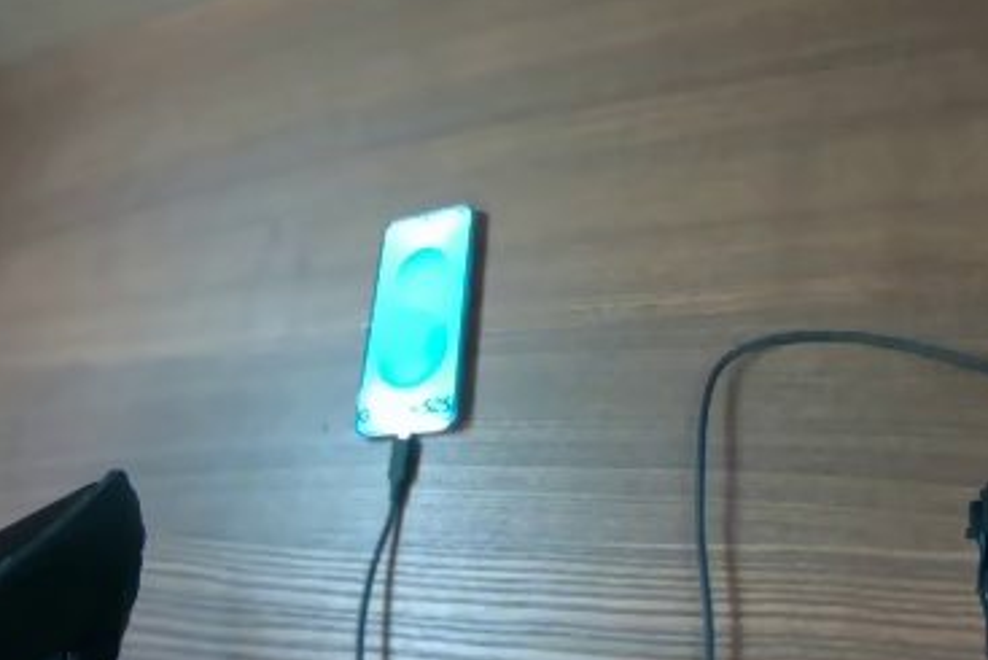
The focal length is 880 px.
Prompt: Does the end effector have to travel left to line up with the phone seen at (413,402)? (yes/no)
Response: Yes.

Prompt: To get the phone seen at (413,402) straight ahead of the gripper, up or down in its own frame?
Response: Move down.

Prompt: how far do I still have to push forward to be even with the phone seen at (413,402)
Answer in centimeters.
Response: 33.4 cm more.

